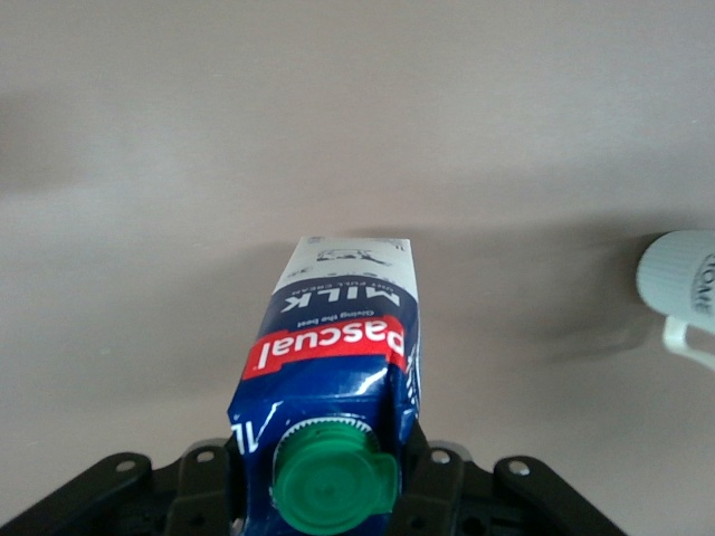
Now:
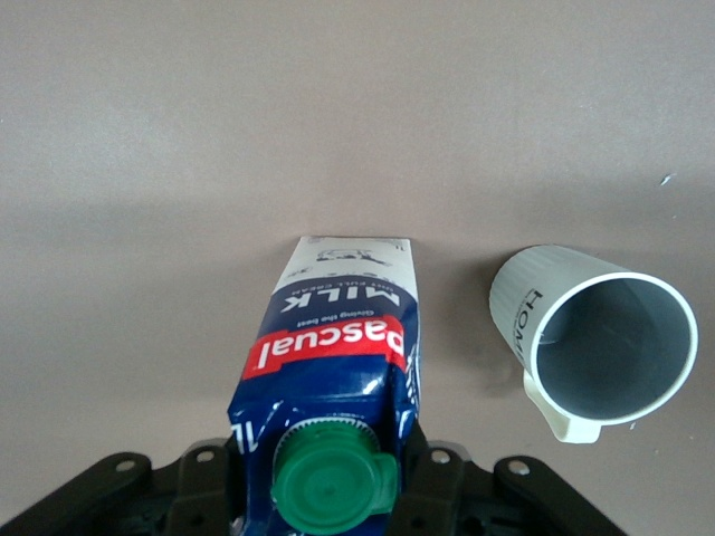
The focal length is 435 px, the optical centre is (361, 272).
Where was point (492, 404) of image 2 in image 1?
[634, 360]
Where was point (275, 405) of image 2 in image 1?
moved
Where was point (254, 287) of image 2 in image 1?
[447, 287]
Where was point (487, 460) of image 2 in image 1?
[632, 406]
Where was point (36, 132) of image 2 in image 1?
[270, 180]
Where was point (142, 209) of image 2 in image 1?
[357, 234]
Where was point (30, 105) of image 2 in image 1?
[266, 159]
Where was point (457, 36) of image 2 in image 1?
[601, 79]
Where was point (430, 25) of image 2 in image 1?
[581, 73]
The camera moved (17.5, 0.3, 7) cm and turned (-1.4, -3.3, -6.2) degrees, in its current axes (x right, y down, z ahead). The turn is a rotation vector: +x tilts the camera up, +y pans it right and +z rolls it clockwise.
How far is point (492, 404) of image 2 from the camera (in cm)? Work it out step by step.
Same point in image 1: (634, 360)
Lens distortion: small
With the camera's turn undone = (634, 360) rotated by (1.4, 3.3, 6.2) degrees = (657, 383)
Shift in x = 657 - 492 = 165 px
Pixels from centre = 657 - 361 = 296 px
Depth = (focal length * move right - pixels from centre * move ahead) / shift = (435 * 17.5 - 296 * 7) / 165 = (7612.5 - 2072) / 165 = 5540.5 / 165 = 33.6 cm
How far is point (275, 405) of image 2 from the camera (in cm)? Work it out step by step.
Same point in image 1: it moved, so can't triangulate
Estimated depth ~ 12.9 cm
